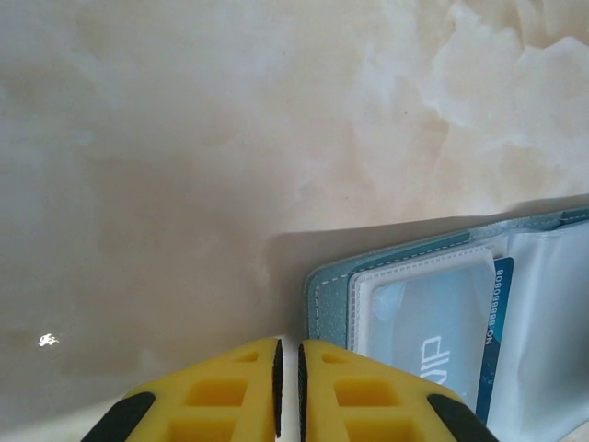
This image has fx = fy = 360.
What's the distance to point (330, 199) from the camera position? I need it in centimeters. about 10 cm
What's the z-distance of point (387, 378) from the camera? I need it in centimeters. about 7 cm
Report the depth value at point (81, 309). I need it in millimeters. about 83 mm
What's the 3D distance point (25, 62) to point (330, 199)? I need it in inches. about 3 in
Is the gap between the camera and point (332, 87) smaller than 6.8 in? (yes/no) yes
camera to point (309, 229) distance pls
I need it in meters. about 0.10 m
